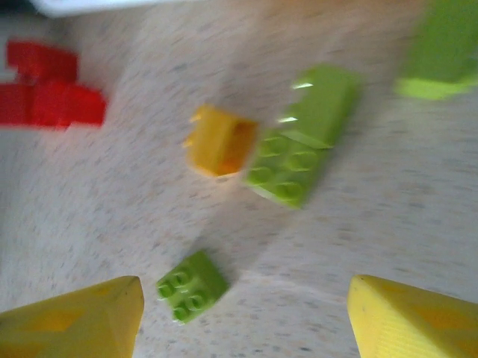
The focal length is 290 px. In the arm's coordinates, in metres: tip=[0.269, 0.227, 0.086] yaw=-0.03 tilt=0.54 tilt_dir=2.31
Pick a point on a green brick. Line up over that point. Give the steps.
Green brick: at (284, 171)
Where the gripper would land: (297, 233)
Offset right in the picture ≈ -0.001 m
Offset up in the picture ≈ 0.036 m
Picture right, in the arm's axes = (cos(yaw), sin(yaw)) = (cos(-0.03), sin(-0.03)) = (1.000, -0.030)
Picture up, in the arm's axes = (-sin(yaw), cos(yaw)) = (0.030, 1.000)
Move = offset right × picture right + offset up × picture up = -0.001 × (1.000, -0.030) + 0.036 × (0.030, 1.000) = (0.000, 0.036) m
New position = tip + move = (0.269, 0.227) + (0.000, 0.036) = (0.269, 0.263) m
Distance to move = √(0.000² + 0.036²) = 0.036 m
Already lined up (within 0.02 m)? 0.036 ≥ 0.02, so no
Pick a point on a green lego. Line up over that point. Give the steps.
Green lego: at (193, 286)
Where the gripper would land: (297, 233)
Offset right in the picture ≈ -0.057 m
Offset up in the picture ≈ -0.033 m
Picture right, in the arm's axes = (cos(yaw), sin(yaw)) = (cos(-0.03), sin(-0.03)) = (1.000, -0.030)
Picture up, in the arm's axes = (-sin(yaw), cos(yaw)) = (0.030, 1.000)
Move = offset right × picture right + offset up × picture up = -0.057 × (1.000, -0.030) + (-0.033) × (0.030, 1.000) = (-0.058, -0.031) m
New position = tip + move = (0.269, 0.227) + (-0.058, -0.031) = (0.211, 0.196) m
Distance to move = √((-0.058)² + (-0.031)²) = 0.066 m
Already lined up (within 0.02 m)? 0.066 ≥ 0.02, so no
